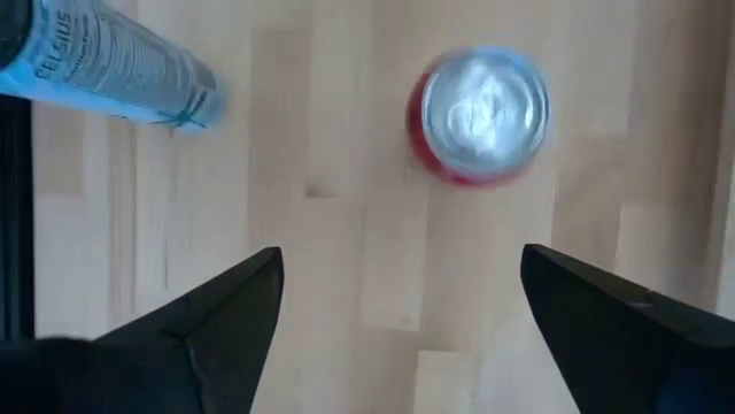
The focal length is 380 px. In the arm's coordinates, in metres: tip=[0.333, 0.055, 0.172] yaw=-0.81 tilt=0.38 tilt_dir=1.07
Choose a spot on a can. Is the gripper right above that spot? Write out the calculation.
Can: at (478, 101)
Going straight down, the gripper lands at: (408, 234)
Gap right in the image ≈ 0.030 m
Gap up in the image ≈ 0.064 m
Image right, in the arm's axes = (cos(yaw), sin(yaw)) = (cos(-0.81), sin(-0.81)) = (0.689, -0.724)
Image up, in the arm's axes = (-sin(yaw), cos(yaw)) = (0.724, 0.689)
Move = gap right * image right + gap up * image up = 0.030 * (0.689, -0.724) + 0.064 * (0.724, 0.689) = (0.067, 0.022) m
New position = tip + move = (0.333, 0.055) + (0.067, 0.022) = (0.400, 0.077) m
Distance to move = sqrt(0.067^2 + 0.022^2) = 0.071 m
Lined up (within 0.02 m)? 0.071 >= 0.02, so no
